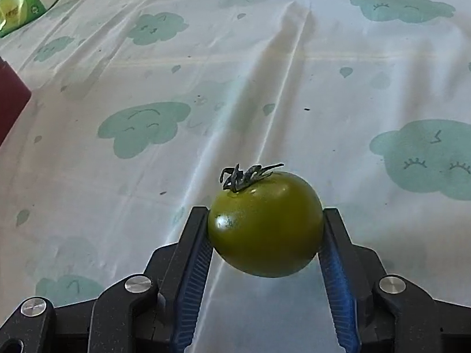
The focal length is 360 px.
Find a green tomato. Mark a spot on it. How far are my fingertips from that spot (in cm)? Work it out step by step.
Where the fingertips would meet: pixel (266, 223), depth ≈ 12.9 cm
Green tomato: pixel (266, 229), depth ≈ 9.9 cm
Forward = object depth - fingertip depth = 9.9 - 12.9 = -3.0 cm
Right of the fingertips ≈ 0.0 cm
Down from the fingertips ≈ -0.7 cm
Total distance = √(forward² + right² + down²) = √((-3.0)² + 0.0² + (-0.7)²) = 3.1 cm
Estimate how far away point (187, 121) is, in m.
0.206
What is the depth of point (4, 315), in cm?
14.4
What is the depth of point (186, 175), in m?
0.179
